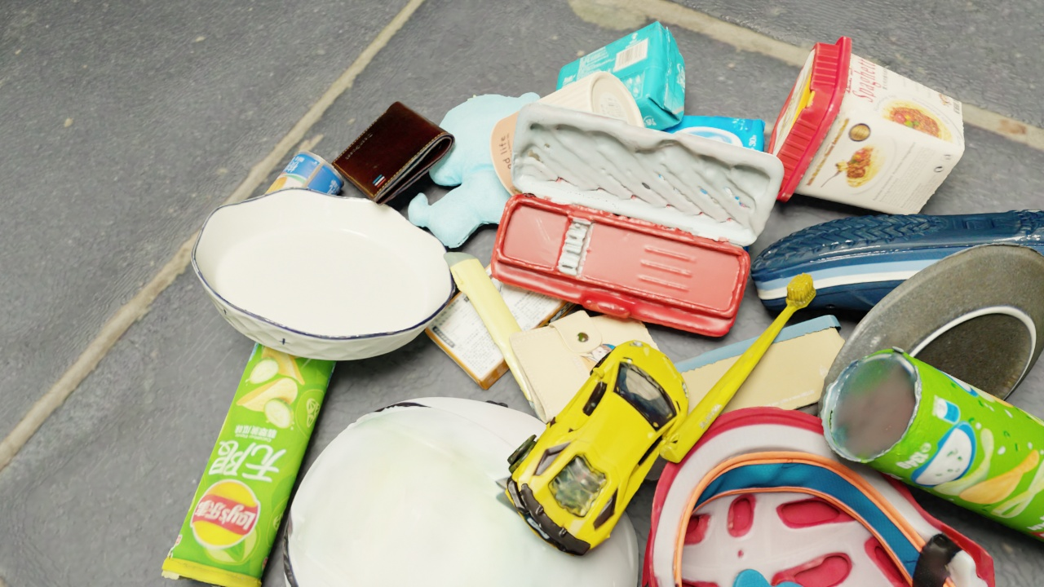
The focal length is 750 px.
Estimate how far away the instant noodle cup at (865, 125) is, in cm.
61.0
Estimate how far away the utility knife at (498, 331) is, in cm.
60.3
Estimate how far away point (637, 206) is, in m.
0.55
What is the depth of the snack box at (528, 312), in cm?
64.3
